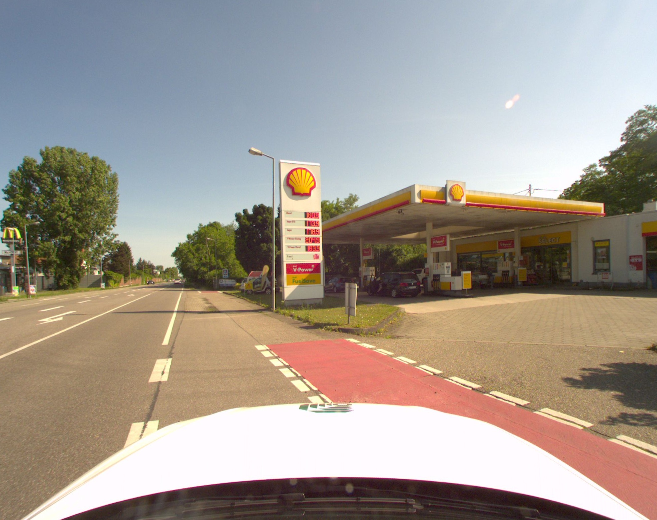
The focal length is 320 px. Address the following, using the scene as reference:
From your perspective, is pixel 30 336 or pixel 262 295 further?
pixel 262 295

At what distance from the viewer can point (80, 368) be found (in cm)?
546

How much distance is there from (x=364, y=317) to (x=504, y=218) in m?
14.4

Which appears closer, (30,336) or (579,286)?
(30,336)

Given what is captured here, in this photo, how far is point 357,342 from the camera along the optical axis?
7.72 meters

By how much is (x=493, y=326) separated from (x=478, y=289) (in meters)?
16.0

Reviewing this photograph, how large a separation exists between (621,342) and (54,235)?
75.9 m

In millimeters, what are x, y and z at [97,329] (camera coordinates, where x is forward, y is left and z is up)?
(9918, 7258, -2148)

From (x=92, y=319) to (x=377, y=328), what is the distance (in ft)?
35.7

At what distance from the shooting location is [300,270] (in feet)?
52.1

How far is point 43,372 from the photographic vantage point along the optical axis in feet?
17.1

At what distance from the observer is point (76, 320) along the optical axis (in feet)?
39.4

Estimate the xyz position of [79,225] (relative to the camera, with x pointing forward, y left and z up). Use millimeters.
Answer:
(57883, 44866, 5983)

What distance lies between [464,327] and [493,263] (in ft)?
70.6

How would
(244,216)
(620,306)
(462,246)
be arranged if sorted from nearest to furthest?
(620,306), (462,246), (244,216)

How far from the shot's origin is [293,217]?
15.8m

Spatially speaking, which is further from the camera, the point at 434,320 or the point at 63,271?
the point at 63,271

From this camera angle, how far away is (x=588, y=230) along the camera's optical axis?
72.6 feet

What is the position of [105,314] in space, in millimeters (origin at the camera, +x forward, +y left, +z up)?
(14176, 10016, -2417)

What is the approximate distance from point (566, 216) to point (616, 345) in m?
17.2

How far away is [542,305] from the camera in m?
14.4

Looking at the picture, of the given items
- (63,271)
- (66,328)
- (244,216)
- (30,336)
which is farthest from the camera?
(63,271)

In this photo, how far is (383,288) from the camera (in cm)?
2159
